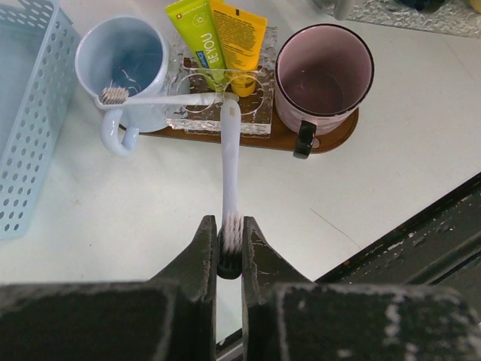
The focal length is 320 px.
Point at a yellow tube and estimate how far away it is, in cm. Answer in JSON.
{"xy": [240, 26], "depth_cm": 24.8}
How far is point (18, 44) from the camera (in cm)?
44.5
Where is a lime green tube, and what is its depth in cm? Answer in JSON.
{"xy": [192, 26], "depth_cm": 26.2}
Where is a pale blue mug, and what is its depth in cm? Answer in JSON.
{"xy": [123, 47], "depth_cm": 35.3}
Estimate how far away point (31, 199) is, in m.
0.400
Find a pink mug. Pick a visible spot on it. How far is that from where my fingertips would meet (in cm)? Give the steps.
Where the fingertips would meet: pixel (234, 222), depth ≈ 14.9 cm
Pink mug: pixel (325, 67), depth ≈ 36.2 cm
Forward = object depth - fingertip depth = 36.2 - 14.9 = 21.3 cm
Right of the fingertips ≈ 10.0 cm
Down from the fingertips ≈ -14.7 cm
Total distance = sqrt(forward^2 + right^2 + down^2) = sqrt(21.3^2 + 10.0^2 + (-14.7)^2) = 27.7 cm
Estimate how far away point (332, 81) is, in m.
0.373
